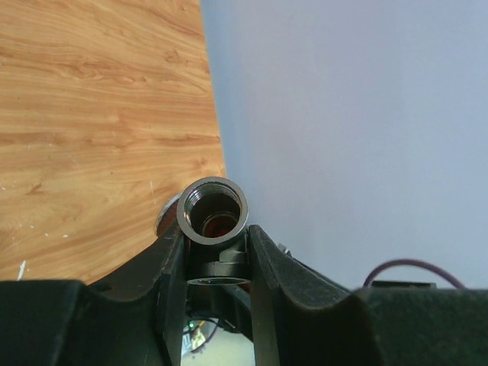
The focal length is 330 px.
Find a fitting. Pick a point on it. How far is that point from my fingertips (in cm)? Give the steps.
Where the fingertips would meet: at (219, 227), depth ≈ 14.9 cm
Fitting: at (211, 205), depth ≈ 13.2 cm
Ahead = object depth - fingertip depth = 13.2 - 14.9 = -1.7 cm
Right of the fingertips ≈ -0.3 cm
Down from the fingertips ≈ -1.1 cm
Distance = sqrt(ahead^2 + right^2 + down^2) = sqrt((-1.7)^2 + (-0.3)^2 + (-1.1)^2) = 2.0 cm
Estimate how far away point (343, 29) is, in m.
0.744
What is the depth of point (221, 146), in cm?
84.1
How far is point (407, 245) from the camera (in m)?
0.748
